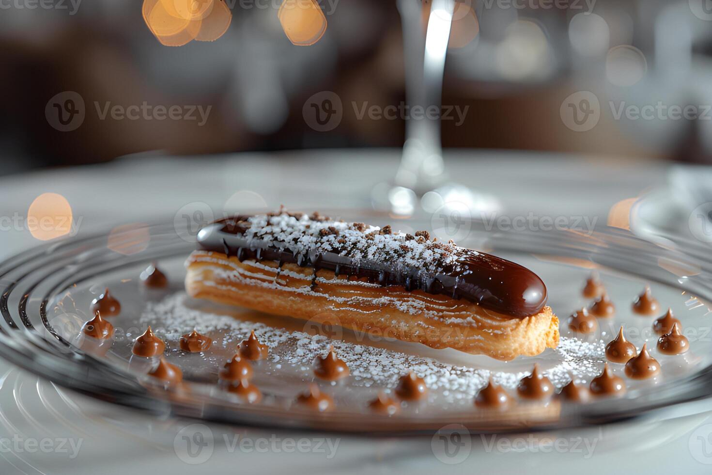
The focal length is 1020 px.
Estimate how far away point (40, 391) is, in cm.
29.8
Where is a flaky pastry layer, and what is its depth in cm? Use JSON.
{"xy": [368, 308], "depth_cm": 34.7}
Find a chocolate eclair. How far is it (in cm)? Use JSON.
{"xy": [374, 283], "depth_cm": 34.5}
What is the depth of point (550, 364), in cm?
31.6
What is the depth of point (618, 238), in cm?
40.6
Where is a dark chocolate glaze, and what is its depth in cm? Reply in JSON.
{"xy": [451, 281], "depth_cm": 32.7}
